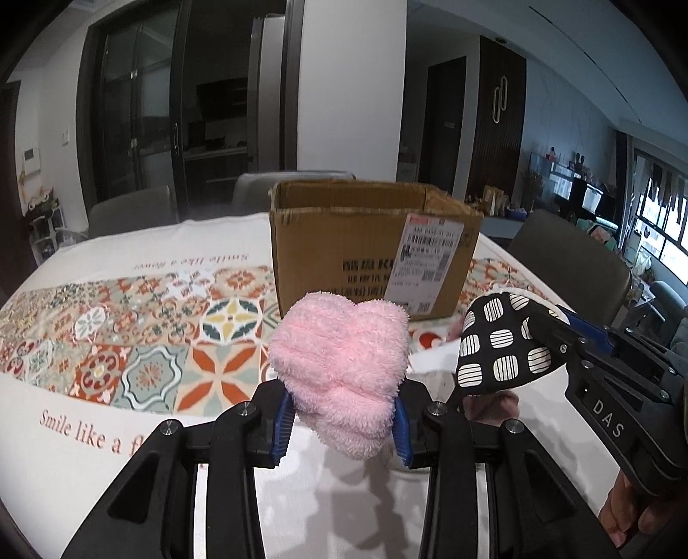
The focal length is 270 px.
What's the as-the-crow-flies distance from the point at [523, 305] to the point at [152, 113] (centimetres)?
371.3 centimetres
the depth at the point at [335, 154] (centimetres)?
135.4 centimetres
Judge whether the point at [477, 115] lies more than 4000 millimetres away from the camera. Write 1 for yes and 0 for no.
0
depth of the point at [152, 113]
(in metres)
1.999 metres
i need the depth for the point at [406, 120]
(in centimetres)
320.8 centimetres
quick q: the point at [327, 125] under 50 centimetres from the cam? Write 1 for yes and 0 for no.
0
